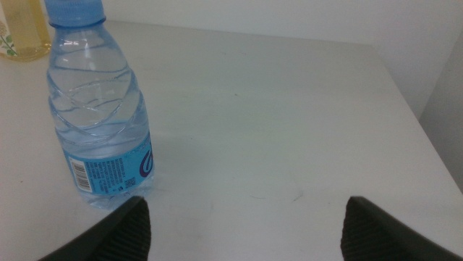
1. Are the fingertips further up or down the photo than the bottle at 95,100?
Down
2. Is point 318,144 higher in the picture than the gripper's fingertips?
Yes
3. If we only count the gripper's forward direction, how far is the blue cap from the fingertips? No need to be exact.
Roughly 0.09 m
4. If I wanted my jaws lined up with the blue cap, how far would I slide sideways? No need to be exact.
Left by 0.10 m
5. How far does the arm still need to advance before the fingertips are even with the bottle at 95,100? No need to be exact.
Roughly 0.11 m
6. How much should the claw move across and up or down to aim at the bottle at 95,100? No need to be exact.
Left by 0.10 m, up by 0.02 m
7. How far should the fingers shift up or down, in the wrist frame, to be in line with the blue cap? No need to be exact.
Up by 0.07 m
